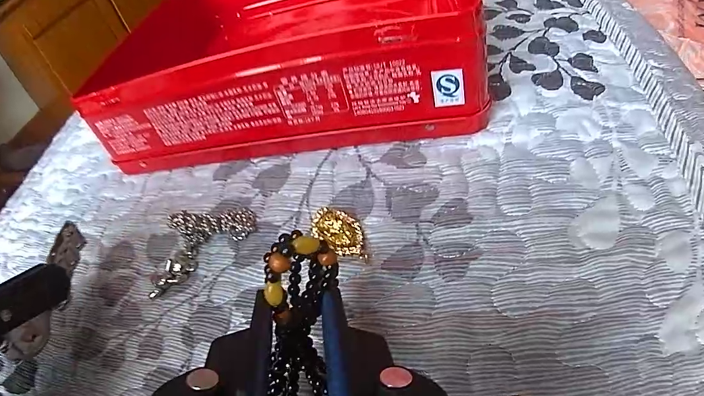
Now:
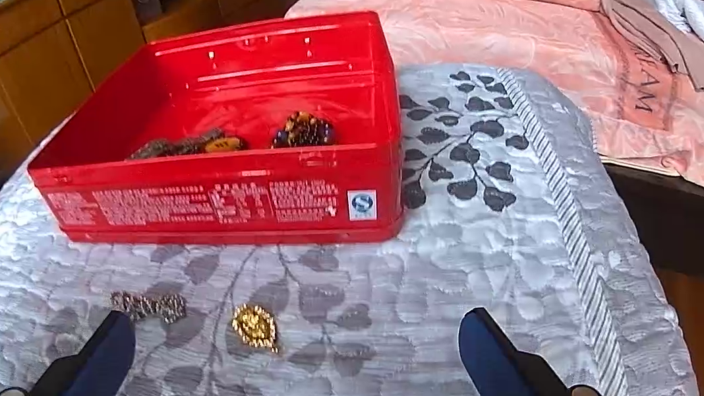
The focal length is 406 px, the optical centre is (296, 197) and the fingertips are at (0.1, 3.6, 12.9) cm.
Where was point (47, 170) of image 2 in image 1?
[92, 94]
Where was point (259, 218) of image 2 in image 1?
[333, 114]
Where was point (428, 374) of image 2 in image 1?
[544, 273]
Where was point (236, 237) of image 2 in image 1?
[309, 141]
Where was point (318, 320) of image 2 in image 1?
[410, 220]
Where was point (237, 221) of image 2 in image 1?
[308, 120]
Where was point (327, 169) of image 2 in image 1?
[406, 45]
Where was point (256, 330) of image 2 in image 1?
[339, 236]
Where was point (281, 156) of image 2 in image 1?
[355, 33]
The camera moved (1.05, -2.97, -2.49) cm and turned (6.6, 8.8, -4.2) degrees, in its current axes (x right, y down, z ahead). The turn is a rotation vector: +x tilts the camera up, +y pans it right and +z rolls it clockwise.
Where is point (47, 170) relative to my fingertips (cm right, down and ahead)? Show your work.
Match in image 1: (92, 94)
Lens distortion: too large to triangulate
Depth ≈ 22.5 cm
Right of the camera ≈ -16.1 cm
Down from the camera ≈ -1.7 cm
Offset = (right, down, depth) - fingertips = (-16.1, -1.7, 22.5) - (0.1, 3.6, 12.9) = (-16.2, -5.3, 9.6) cm
Between the fingers? no
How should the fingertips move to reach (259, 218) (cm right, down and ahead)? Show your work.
Match in image 1: (333, 114)
Lens distortion: small
Corrected for the turn = (333, 114) rotated by (-6.6, -8.8, 4.2) degrees = (275, 163)
Shift in y = 163 - 218 = -55 px
Pixels from centre = 163 - 197 = -34 px
Depth = (focal length * move down - pixels from centre * move ahead) / shift = (406 * (-2.97) - (-34) * (-2.49)) / (-55) = (-1205.82 - 84.66) / (-55) = -1290.48 / (-55) = 23.5 cm
Right of the camera = (x - centre x) * depth / focal length = (259 - 296) * 23.5 / 406 = -2.1 cm
Down from the camera = (y - centre y) * depth / focal length = (218 - 197) * 23.5 / 406 = 1.2 cm
Offset = (right, down, depth) - fingertips = (-2.1, 1.2, 23.5) - (0.1, 3.6, 12.9) = (-2.2, -2.4, 10.6) cm
Between the fingers? no
